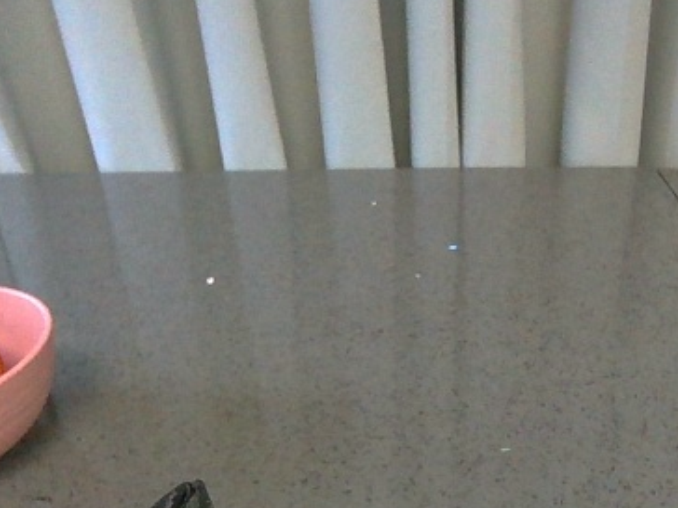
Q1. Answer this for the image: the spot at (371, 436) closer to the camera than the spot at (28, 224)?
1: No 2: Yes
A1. 2

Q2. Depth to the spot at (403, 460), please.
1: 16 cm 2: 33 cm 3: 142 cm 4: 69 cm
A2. 2

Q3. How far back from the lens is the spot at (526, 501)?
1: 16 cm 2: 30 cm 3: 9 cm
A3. 2

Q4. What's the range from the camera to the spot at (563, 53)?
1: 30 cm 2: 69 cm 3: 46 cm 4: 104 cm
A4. 2

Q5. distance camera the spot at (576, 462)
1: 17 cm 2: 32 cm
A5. 2

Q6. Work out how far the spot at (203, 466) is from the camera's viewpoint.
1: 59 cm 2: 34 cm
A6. 2

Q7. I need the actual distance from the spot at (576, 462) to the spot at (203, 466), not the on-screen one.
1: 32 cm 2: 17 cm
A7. 2

